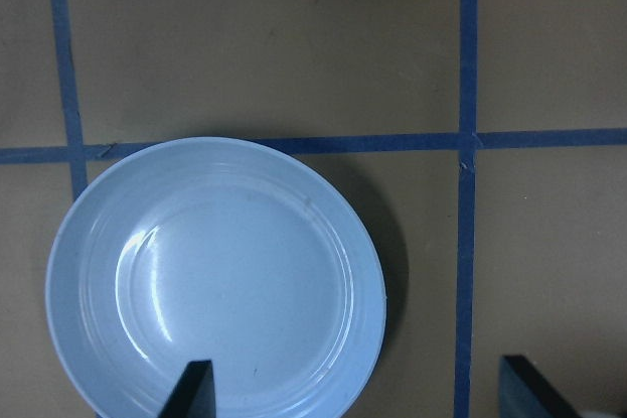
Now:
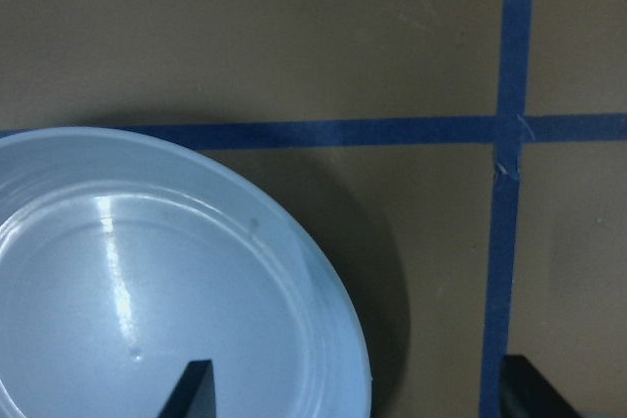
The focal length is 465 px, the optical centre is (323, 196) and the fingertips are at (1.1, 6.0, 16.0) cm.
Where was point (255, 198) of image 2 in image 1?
[313, 181]
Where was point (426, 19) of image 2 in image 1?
[415, 75]
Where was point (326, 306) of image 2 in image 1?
[354, 255]
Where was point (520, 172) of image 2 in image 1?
[475, 168]
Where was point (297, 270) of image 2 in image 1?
[337, 231]
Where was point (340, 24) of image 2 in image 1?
[363, 77]
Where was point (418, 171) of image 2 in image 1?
[412, 167]
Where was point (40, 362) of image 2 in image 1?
[156, 304]
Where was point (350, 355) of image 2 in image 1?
[371, 289]
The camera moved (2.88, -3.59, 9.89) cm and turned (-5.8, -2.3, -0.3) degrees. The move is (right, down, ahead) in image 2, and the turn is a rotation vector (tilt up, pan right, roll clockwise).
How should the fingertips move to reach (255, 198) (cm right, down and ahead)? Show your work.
In image 1: (313, 181)
Lens distortion: small
With the camera's turn undone = (313, 181) rotated by (5.8, 2.3, 0.3) degrees = (332, 134)
Disparity in x = 332 − 255 = 77 px
Pixels from centre = 332 − 323 = 9 px
Depth = (focal length × move right − pixels from centre × move ahead) ÷ disparity = (465 × 2.88 − 9 × 9.89) ÷ 77 = (1339.2 − 89.01) ÷ 77 = 1250.19 ÷ 77 = 16.2 cm
Right of the camera = (x − centre x) × depth ÷ focal length = (255 − 323) × 16.2 ÷ 465 = -2.4 cm
Down from the camera = (y − centre y) × depth ÷ focal length = (198 − 196) × 16.2 ÷ 465 = 0.1 cm
Offset = (right, down, depth) − fingertips = (-2.4, 0.1, 16.2) − (1.1, 6.0, 16.0) = (-3.5, -5.9, 0.2) cm
If I closed now, would that point be between the fingertips? no
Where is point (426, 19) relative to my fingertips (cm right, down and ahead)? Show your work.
In image 1: (415, 75)
Lens distortion: small, but the shift is too small to rely on once the turn is undone
Estimated depth ≈ 16.4 cm
Right of the camera = (x − centre x) × depth ÷ focal length = (426 − 323) × 16.4 ÷ 465 = 3.6 cm
Down from the camera = (y − centre y) × depth ÷ focal length = (19 − 196) × 16.4 ÷ 465 = -6.2 cm
Offset = (right, down, depth) − fingertips = (3.6, -6.2, 16.4) − (1.1, 6.0, 16.0) = (2.5, -12.2, 0.4) cm
If I closed now, would that point be between the fingertips? no
